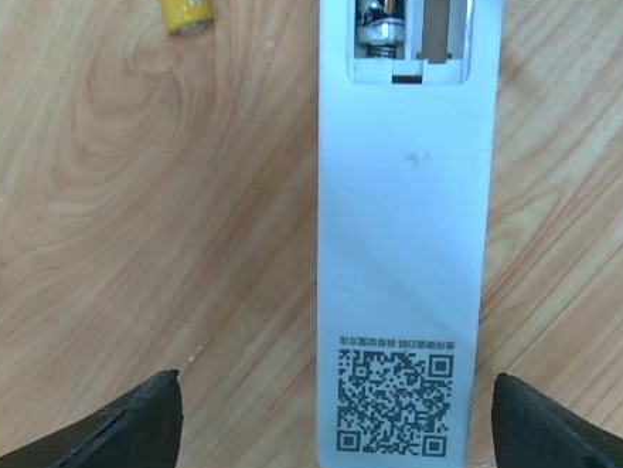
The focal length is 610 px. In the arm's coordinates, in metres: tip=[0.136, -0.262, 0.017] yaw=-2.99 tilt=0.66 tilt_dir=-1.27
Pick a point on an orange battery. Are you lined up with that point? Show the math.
Orange battery: at (187, 6)
Where the gripper would land, going straight down: (336, 385)
Offset right in the picture ≈ -0.034 m
Offset up in the picture ≈ 0.085 m
Picture right, in the arm's axes = (cos(yaw), sin(yaw)) = (cos(-2.99), sin(-2.99)) = (-0.989, -0.151)
Picture up, in the arm's axes = (-sin(yaw), cos(yaw)) = (0.151, -0.989)
Move = offset right × picture right + offset up × picture up = -0.034 × (-0.989, -0.151) + 0.085 × (0.151, -0.989) = (0.046, -0.079) m
Target = tip + move = (0.136, -0.262) + (0.046, -0.079) = (0.182, -0.341) m
Distance to move = √(0.046² + (-0.079)²) = 0.091 m
Lined up (within 0.02 m)? 0.091 ≥ 0.02, so no
